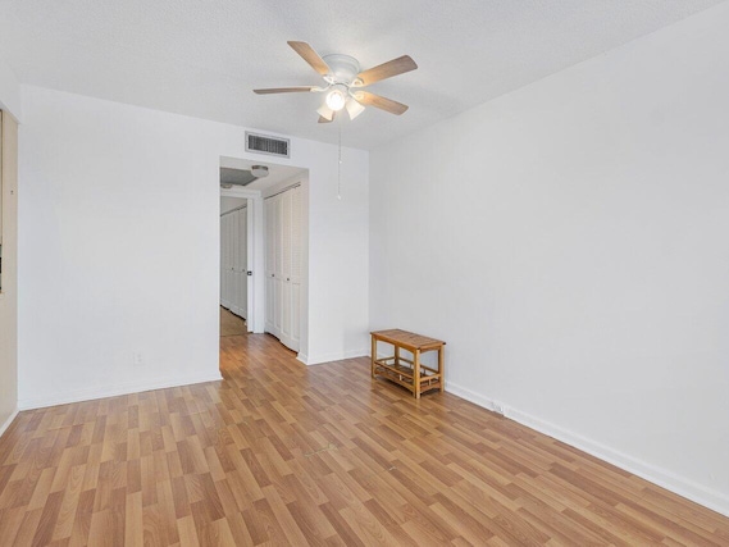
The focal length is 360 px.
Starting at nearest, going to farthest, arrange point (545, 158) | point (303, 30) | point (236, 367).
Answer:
point (303, 30), point (545, 158), point (236, 367)

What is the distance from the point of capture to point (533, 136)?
2809mm

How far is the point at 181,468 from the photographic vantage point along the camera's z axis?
2.17 metres

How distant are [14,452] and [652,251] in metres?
4.16

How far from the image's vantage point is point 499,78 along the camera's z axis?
2.75m

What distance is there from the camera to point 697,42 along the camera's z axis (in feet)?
6.59

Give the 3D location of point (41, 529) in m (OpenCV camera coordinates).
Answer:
(-1.50, 1.19, 1.67)

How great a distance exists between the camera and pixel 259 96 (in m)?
3.06

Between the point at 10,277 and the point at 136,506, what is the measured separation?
2.13 m

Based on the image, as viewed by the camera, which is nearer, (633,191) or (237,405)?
(633,191)

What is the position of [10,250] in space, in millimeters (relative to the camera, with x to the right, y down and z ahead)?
(-2703, -176, 2734)

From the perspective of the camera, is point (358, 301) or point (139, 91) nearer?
point (139, 91)

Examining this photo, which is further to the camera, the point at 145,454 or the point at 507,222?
the point at 507,222

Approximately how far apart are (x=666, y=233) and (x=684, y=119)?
0.63 m

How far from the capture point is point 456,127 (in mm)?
3435

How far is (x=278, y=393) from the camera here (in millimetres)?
3374

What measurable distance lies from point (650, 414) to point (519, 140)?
2.08 metres

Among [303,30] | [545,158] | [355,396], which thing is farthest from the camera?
[355,396]

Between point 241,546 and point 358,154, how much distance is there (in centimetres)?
406

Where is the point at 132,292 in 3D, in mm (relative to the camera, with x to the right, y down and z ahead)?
(-2140, 177, 3318)

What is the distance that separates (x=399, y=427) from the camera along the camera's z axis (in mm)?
2772

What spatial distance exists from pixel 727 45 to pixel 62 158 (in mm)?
4561

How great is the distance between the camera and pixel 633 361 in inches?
89.5
